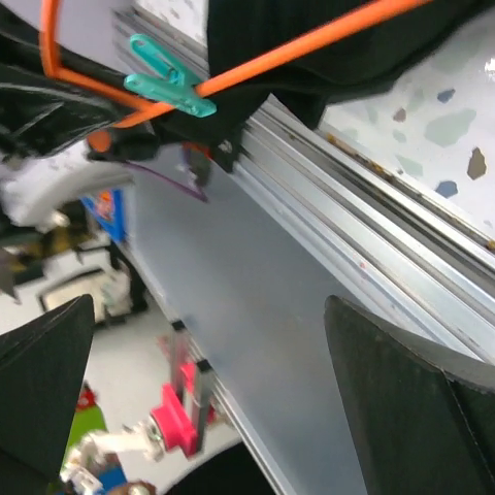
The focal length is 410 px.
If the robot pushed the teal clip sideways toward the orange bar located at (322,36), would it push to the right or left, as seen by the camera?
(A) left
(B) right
B

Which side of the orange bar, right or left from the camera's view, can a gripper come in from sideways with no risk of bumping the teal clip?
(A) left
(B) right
B

